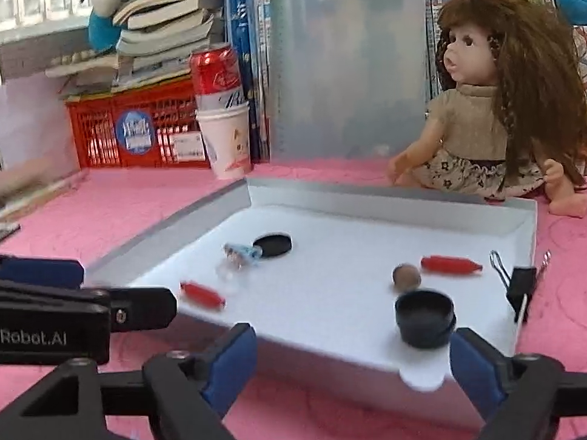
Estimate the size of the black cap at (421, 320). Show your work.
Real size ≈ 3.4 cm
Edges: (395, 320), (455, 320)
Size in the image = 455 − 395 = 60 px
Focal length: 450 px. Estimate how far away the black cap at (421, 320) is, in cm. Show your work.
Distance from the camera = focal length × real size / size in the image = 450 × 3.4 / 60 = 25.5 cm
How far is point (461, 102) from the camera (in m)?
0.46
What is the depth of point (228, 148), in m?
0.58
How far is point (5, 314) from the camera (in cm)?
10.5
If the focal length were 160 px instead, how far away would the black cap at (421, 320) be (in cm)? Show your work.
Distance from the camera = focal length × real size / size in the image = 160 × 3.4 / 60 = 9.1 cm
